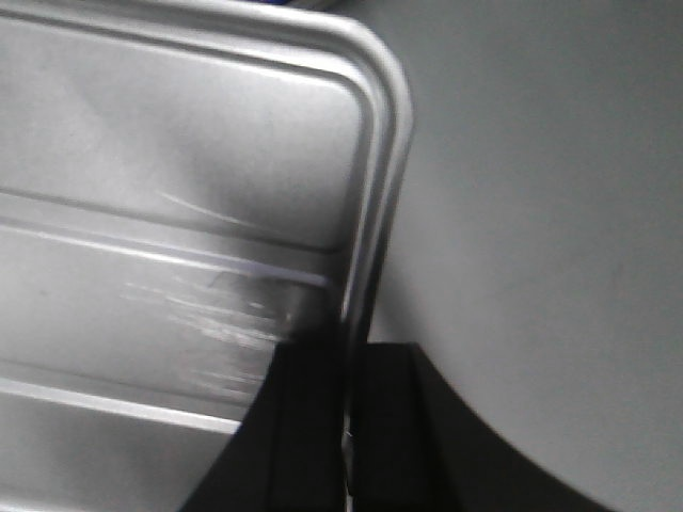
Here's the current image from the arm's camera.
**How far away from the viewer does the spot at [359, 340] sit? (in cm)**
approximately 11 cm

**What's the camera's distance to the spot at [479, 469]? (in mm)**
approximately 68 mm

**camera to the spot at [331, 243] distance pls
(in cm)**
approximately 12 cm

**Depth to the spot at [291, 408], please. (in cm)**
approximately 9 cm

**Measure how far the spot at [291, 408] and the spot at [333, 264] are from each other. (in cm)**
approximately 4 cm

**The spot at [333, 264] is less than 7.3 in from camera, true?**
yes

